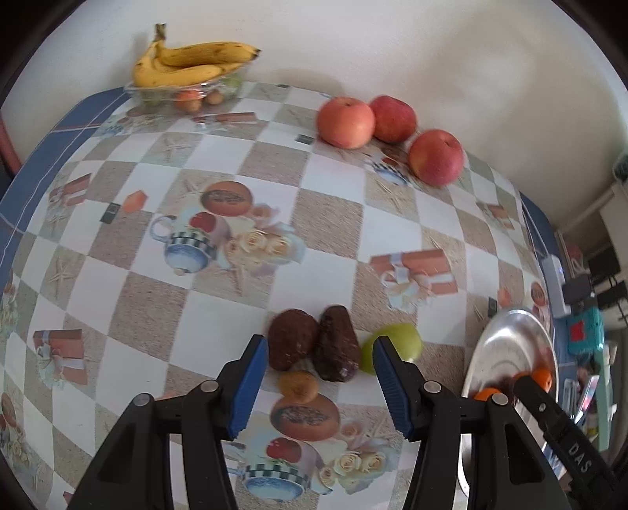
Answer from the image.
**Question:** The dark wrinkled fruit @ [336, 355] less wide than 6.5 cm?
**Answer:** yes

